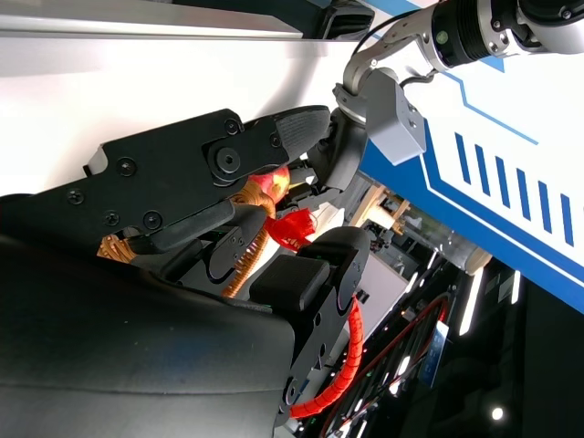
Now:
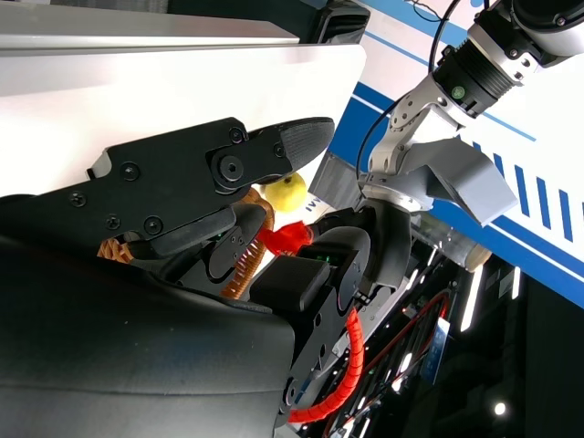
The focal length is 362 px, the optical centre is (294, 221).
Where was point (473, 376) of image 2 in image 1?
[470, 380]
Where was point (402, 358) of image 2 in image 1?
[400, 361]
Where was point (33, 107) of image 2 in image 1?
[29, 90]
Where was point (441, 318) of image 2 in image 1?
[440, 321]
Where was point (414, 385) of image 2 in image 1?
[412, 388]
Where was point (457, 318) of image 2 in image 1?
[456, 321]
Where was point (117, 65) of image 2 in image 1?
[116, 51]
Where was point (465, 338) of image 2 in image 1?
[464, 342]
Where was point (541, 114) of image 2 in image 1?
[544, 117]
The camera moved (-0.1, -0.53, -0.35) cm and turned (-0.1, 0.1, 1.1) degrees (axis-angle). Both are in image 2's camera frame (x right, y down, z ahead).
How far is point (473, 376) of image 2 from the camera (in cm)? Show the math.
Same point in image 1: (470, 380)
Lens distortion: small
With the camera's turn undone = (470, 380) rotated by (0.1, -0.1, -1.1) degrees = (472, 376)
Parallax in x = 472 - 473 = -1 px, too small to triangulate
Depth by eye: about 359.8 cm
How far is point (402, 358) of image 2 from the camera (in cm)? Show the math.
Same point in image 1: (400, 361)
Lens distortion: small
With the camera's turn undone = (400, 361) rotated by (0.1, -0.1, -1.1) degrees = (402, 358)
Parallax in x = 402 - 402 = 0 px, too small to triangulate
Depth by eye: about 471.3 cm
